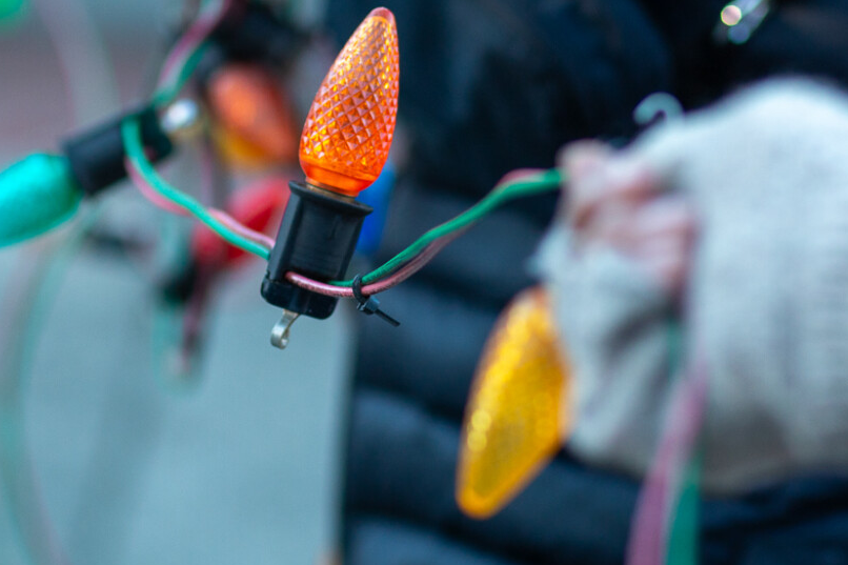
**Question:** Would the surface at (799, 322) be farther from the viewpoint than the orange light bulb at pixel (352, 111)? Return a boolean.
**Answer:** true

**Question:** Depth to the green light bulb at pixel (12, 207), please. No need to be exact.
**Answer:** 47 centimeters

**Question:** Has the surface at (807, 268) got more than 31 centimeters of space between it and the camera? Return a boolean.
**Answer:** true

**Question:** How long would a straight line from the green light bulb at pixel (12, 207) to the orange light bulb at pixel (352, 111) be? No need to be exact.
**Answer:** 12 centimeters

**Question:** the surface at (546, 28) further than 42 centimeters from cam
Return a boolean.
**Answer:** true

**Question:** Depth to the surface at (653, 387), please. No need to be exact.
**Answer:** 63 centimeters

